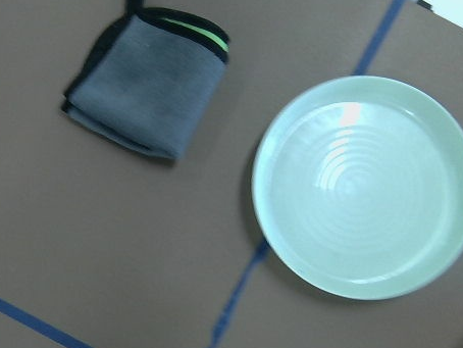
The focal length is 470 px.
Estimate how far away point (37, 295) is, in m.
0.39
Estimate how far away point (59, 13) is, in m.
0.41
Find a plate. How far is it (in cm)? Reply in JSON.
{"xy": [367, 176], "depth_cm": 39.9}
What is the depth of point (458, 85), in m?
0.41
